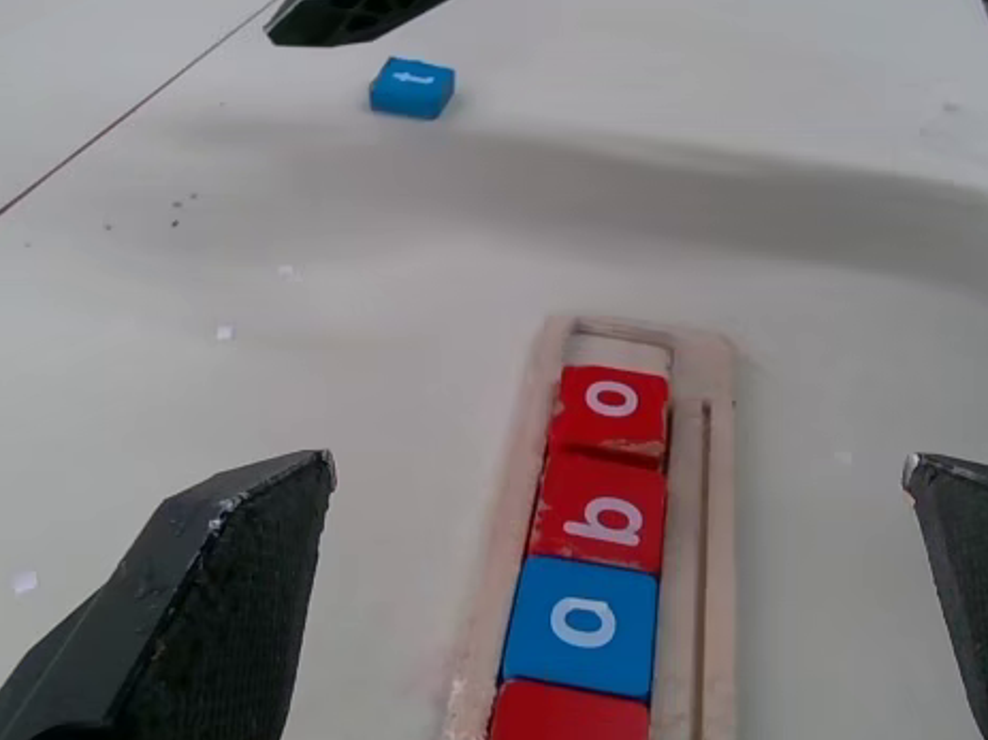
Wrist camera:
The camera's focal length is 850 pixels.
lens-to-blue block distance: 35.5 cm
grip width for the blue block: 3.3 cm
